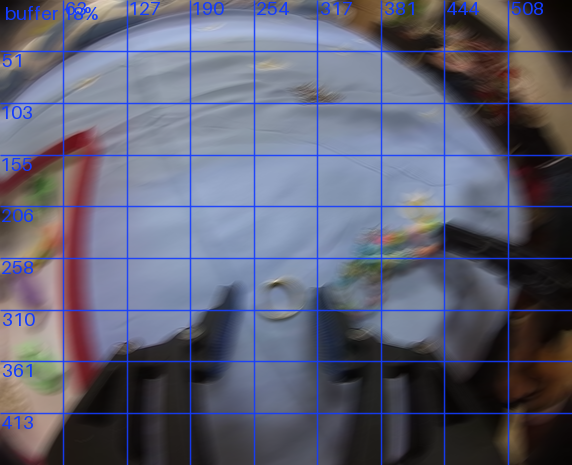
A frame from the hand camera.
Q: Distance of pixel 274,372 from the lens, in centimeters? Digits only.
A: 10.5
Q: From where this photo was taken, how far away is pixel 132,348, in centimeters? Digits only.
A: 6.3
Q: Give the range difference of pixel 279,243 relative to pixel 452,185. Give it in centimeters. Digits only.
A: -4.4
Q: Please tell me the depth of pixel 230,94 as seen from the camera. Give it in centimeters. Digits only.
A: 21.5
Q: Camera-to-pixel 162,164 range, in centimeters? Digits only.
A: 15.7
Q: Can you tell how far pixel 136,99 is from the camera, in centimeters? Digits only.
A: 19.0
